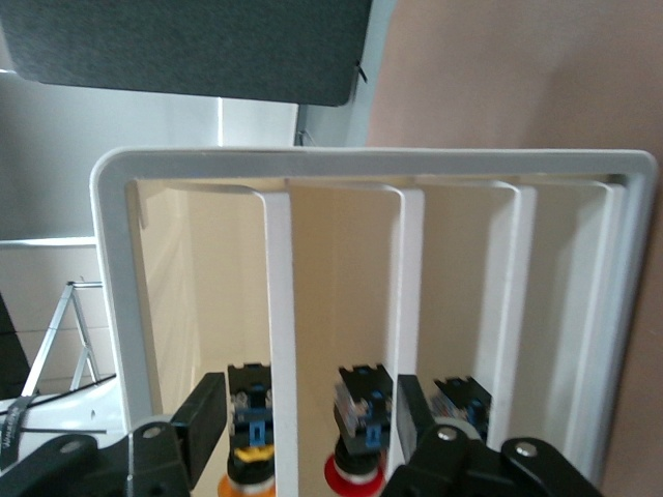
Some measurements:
How far away along the pointing direction is the button at (243,472) from the gripper fingertips? A rough figure will do. 0.06m
Tell me whether the jaws would still fall short of the top drawer at (281,310) once pushed 0.01m along their axis. (Y/N) Y
vertical offset, wrist-cam image, gripper line to the top drawer at (281,310)
A rough figure will do. up: 0.03m
On which side, left or right, of the fingers is the button at (243,472)? left
Up or down in my own frame, to aim at the button at (243,472)? down
